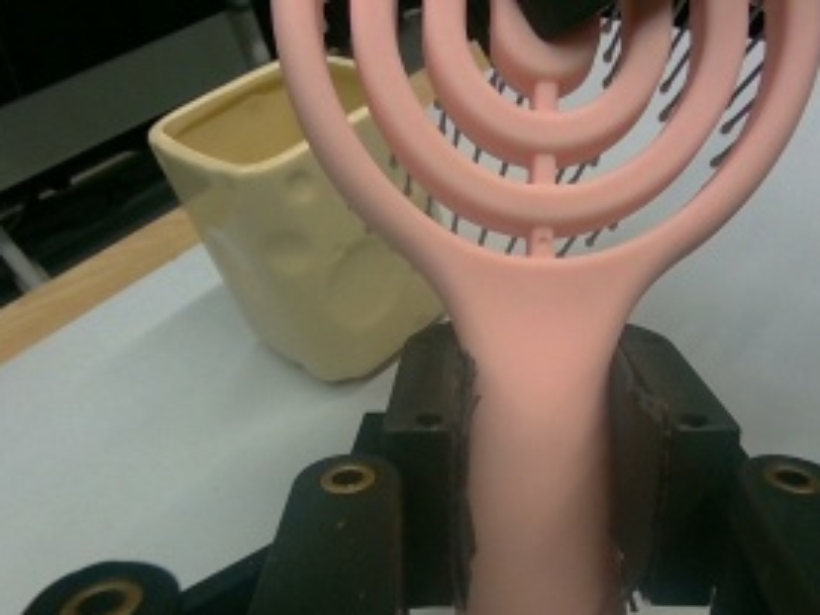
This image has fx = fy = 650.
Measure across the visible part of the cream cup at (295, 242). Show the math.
Physical size ≈ 13.0 cm
Edge pixels: (199, 100), (379, 365)
Size in the image = √((379 - 199)² + (365 - 100)²) = 320 px
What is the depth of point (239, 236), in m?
0.235
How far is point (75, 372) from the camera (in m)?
0.328
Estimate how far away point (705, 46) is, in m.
0.079
